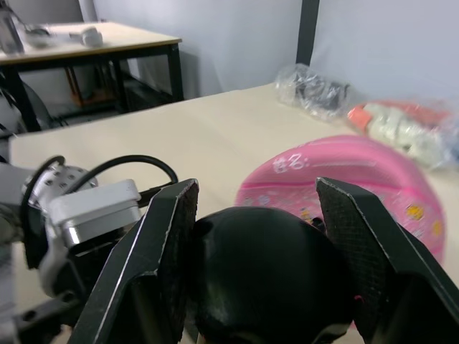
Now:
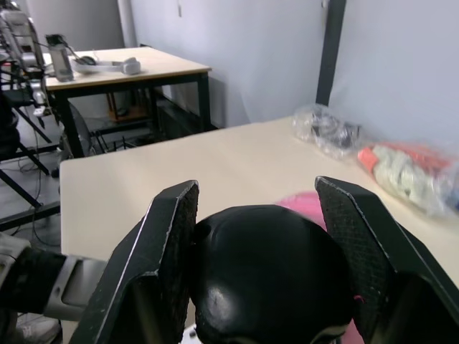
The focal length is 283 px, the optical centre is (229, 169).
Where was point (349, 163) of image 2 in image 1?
[339, 123]
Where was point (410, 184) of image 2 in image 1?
[409, 139]
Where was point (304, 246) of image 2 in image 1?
on the gripper
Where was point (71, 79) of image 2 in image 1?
[21, 53]
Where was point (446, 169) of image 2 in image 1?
[444, 121]
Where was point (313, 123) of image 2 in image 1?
[298, 85]
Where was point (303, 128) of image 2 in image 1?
[286, 91]
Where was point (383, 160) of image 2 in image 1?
[376, 117]
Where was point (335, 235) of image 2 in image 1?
on the gripper
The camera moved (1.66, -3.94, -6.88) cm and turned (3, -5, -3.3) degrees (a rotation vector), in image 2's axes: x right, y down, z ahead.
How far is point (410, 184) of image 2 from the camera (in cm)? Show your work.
Match in image 1: (409, 139)
Lens distortion: small
Corrected for the turn = (409, 139) rotated by (-3, 5, 3.3) degrees = (446, 164)
Shift in x = 446 - 410 = 36 px
Pixels from centre = 446 - 229 = 217 px
Depth = (focal length · move right - pixels from centre · move ahead) / shift = (283 · 1.66 - 217 · (-6.88)) / 36 = (469.78 - (-1492.96)) / 36 = 1962.74 / 36 = 54.5 cm
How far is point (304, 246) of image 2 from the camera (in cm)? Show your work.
Match in image 1: it moves with the camera, so can't triangulate
Depth by eye ≈ 7.4 cm
